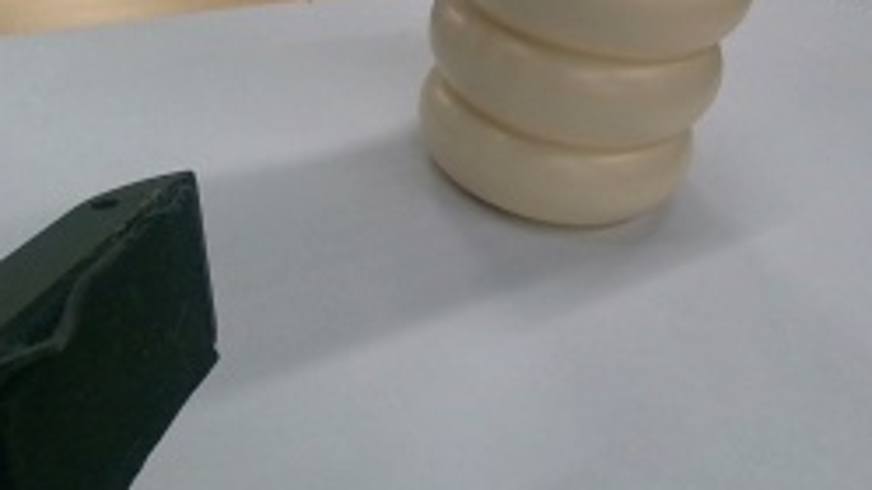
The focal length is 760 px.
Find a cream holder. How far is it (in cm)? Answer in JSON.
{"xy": [583, 19], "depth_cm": 21.7}
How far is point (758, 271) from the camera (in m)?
0.27
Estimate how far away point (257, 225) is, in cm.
24.2
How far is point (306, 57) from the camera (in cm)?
33.4
